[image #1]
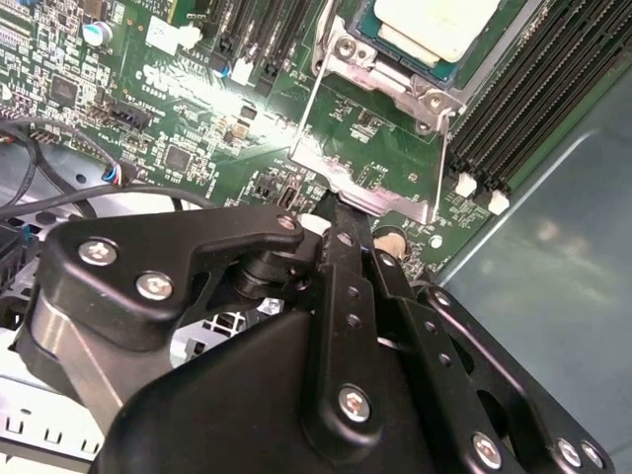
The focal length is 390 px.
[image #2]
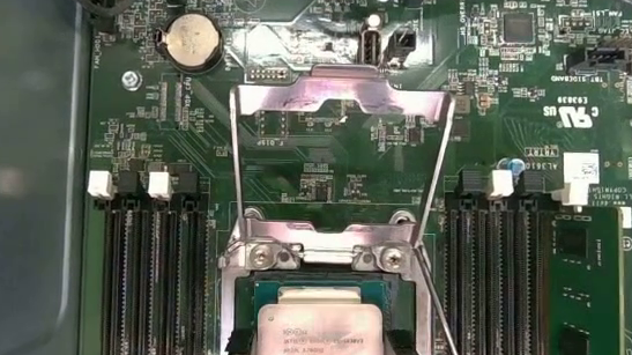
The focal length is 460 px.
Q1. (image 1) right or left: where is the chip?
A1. left

